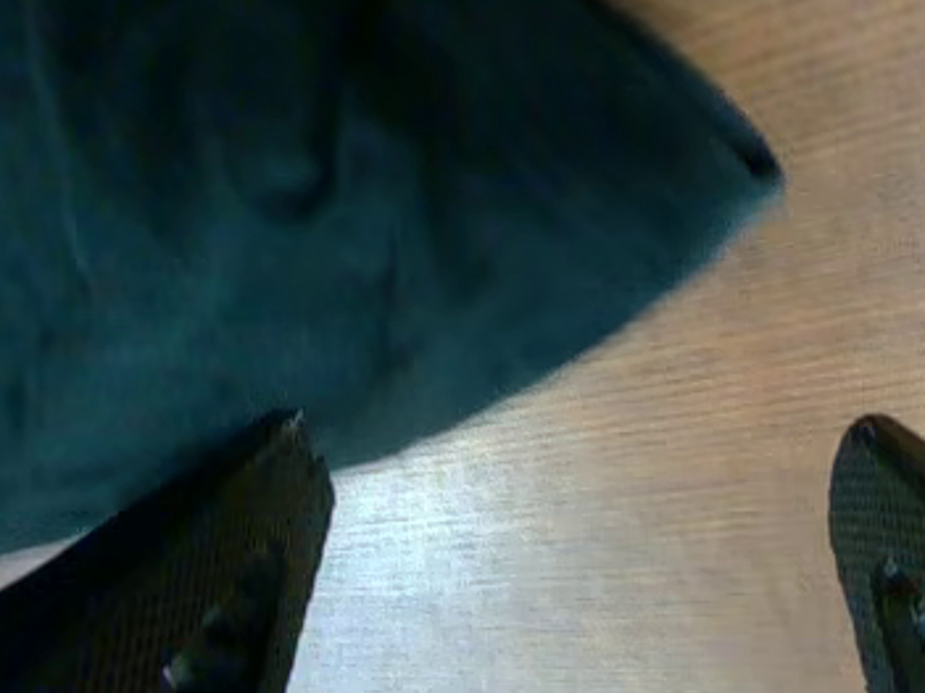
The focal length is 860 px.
Give the lateral move that would center the gripper on the cloth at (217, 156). Report lengths in cm. Number only. Count right as positive.

-6.3

